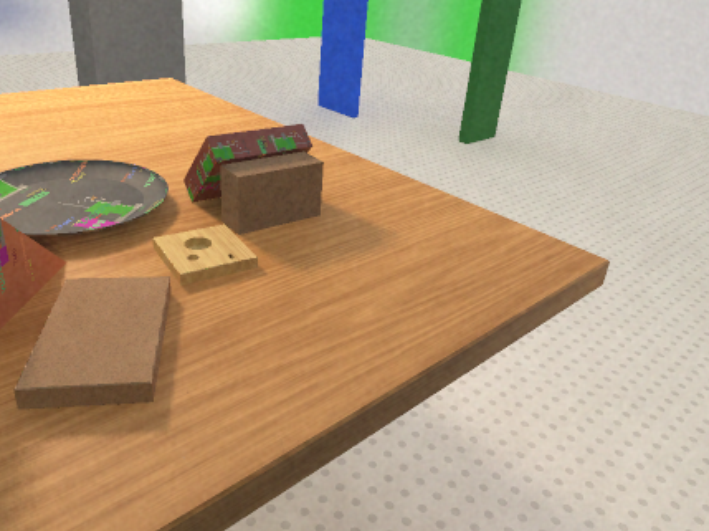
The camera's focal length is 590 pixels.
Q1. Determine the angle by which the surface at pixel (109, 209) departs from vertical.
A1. roughly 90°

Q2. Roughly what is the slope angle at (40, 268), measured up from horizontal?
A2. roughly 90°

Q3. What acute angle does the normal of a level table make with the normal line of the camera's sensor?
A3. roughly 61°

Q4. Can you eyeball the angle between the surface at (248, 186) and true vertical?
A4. roughly 0°

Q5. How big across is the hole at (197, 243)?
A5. roughly 1 in

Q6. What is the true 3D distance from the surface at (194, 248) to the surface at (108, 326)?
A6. roughly 6 in

